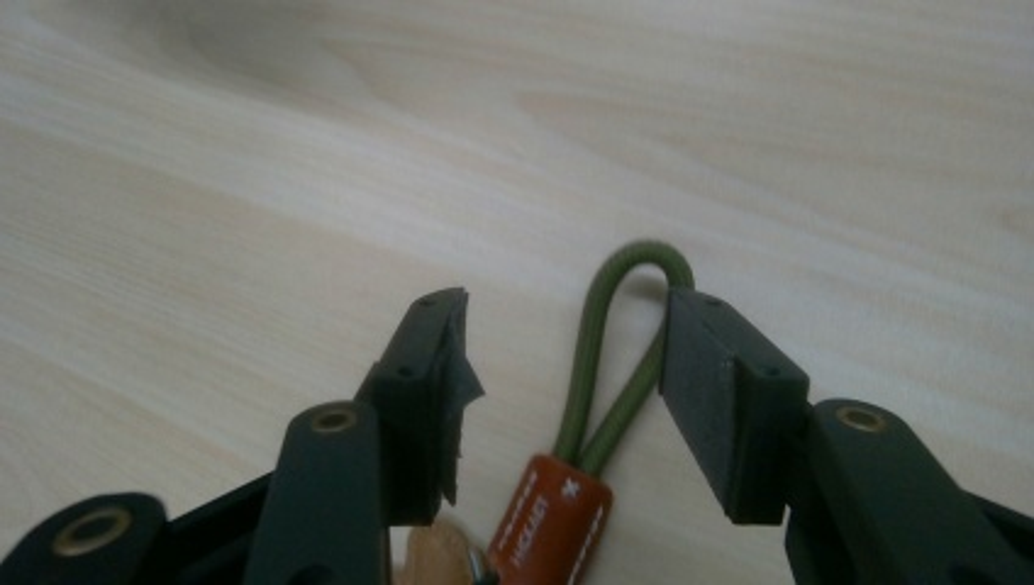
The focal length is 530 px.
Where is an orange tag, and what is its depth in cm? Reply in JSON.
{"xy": [554, 520], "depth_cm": 14.0}
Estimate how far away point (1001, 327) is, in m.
0.139
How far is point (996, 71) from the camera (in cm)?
15.5
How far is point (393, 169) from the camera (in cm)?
19.0
